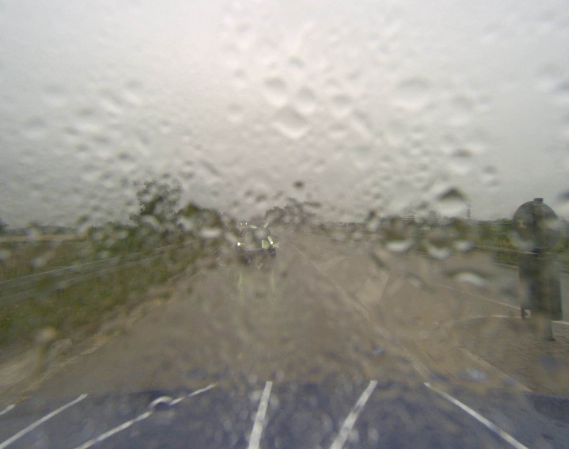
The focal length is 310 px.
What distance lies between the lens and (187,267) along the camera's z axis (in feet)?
33.6

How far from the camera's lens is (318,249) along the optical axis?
17817 mm

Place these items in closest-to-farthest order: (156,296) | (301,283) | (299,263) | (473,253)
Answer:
(156,296), (301,283), (299,263), (473,253)

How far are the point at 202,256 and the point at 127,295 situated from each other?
6752mm

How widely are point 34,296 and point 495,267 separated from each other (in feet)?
42.4

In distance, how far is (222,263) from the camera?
13.0m

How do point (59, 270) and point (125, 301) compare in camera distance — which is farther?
point (59, 270)

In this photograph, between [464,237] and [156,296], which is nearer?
[156,296]

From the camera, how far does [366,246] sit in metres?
19.9

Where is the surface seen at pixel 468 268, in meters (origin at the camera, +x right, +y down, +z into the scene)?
(7.80, 1.87, 13.53)

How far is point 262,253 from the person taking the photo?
13.6 meters

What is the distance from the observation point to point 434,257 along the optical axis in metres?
15.8

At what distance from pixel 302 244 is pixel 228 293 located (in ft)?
46.0

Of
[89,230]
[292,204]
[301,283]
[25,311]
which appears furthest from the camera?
[292,204]

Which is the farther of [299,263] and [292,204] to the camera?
[292,204]

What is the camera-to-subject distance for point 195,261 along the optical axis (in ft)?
38.1

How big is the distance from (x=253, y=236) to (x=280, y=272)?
6533 millimetres

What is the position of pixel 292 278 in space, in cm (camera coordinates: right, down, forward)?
(22, 162, 924)

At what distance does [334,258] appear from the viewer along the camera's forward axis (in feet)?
45.1

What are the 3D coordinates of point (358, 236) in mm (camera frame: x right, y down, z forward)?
(5841, 977, 24980)

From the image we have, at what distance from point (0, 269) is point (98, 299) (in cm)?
463

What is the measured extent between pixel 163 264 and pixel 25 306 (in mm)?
5515

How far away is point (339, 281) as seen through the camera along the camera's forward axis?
8.69 metres
